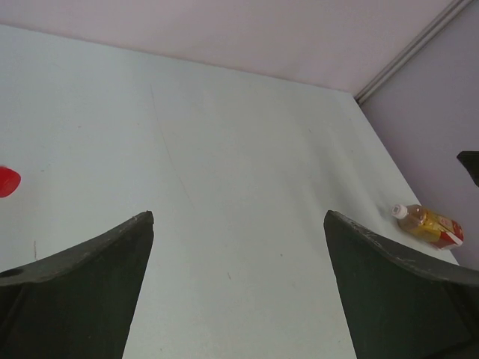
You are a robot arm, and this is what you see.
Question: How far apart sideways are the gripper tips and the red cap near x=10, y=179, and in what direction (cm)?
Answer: 25.4cm to the left

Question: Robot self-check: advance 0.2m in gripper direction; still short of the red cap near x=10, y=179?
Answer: no

